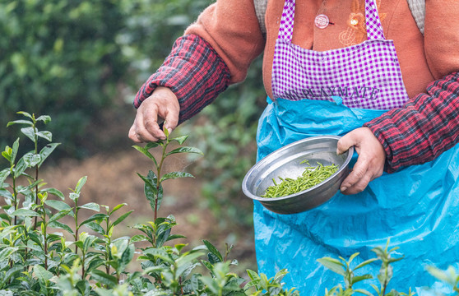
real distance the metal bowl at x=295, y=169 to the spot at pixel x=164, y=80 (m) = 0.33
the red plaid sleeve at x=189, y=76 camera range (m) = 1.81
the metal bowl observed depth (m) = 1.68
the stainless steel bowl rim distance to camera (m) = 1.68
